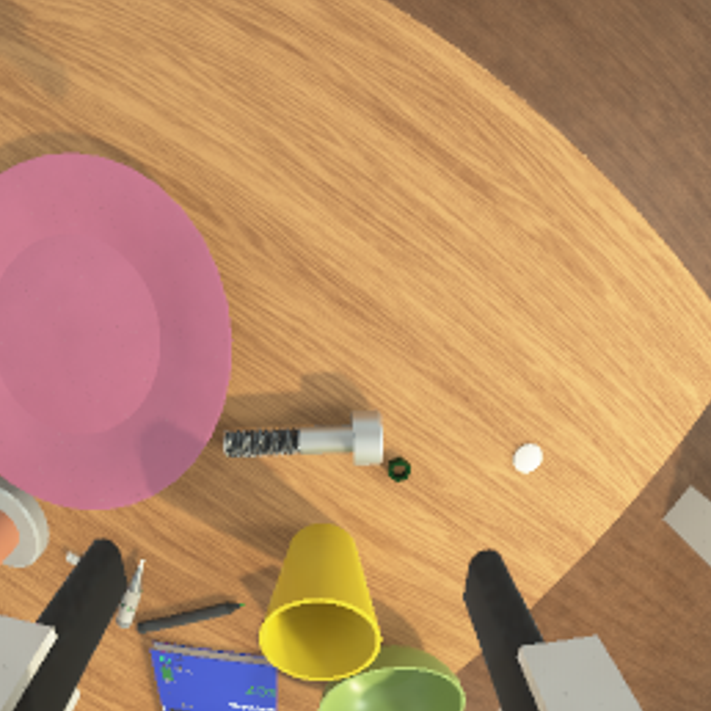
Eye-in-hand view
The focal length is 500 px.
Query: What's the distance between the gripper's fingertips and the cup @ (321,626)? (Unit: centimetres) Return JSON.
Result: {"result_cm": 23.7}
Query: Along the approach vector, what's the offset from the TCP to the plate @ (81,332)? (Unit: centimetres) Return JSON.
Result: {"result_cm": 21.5}
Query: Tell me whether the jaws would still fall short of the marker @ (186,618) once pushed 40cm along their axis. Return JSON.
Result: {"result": false}
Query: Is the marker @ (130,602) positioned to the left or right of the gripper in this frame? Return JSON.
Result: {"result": "left"}
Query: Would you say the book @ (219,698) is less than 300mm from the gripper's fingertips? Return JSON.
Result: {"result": false}
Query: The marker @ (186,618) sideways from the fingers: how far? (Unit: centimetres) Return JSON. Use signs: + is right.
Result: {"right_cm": -12.0}
